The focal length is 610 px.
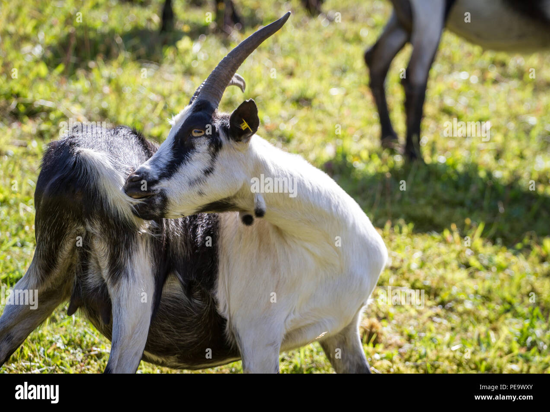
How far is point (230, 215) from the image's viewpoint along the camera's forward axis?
315 centimetres

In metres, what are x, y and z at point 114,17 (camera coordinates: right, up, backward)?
(-2.05, 2.41, -7.84)

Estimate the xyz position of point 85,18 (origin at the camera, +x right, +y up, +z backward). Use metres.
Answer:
(-2.27, 2.26, -7.37)

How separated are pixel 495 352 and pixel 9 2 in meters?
6.76

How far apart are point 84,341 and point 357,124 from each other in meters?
4.45

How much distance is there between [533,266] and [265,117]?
3065 millimetres

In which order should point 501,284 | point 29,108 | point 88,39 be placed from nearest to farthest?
point 501,284, point 29,108, point 88,39

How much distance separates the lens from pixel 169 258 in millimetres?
2890

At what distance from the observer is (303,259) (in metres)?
2.99

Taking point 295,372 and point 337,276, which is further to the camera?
point 295,372

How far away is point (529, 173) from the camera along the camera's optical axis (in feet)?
22.2

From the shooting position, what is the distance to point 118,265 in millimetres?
2649

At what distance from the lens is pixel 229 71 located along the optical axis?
2.80 metres

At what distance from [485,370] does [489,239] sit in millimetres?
1894

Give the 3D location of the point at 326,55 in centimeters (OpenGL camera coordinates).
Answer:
(71, 209, -853)

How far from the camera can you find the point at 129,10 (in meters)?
8.36

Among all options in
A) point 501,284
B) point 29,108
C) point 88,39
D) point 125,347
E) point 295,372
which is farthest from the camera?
point 88,39

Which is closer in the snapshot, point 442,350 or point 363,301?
point 363,301

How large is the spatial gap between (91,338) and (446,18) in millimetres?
4931

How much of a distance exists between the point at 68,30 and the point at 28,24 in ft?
1.54

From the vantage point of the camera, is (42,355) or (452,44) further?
(452,44)

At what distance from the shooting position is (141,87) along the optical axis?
21.3 feet

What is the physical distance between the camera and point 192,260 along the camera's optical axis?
2.99m
